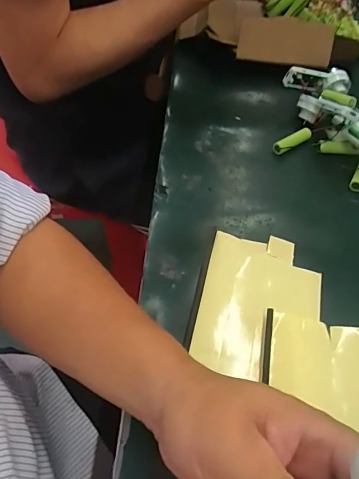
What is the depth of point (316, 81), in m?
0.514
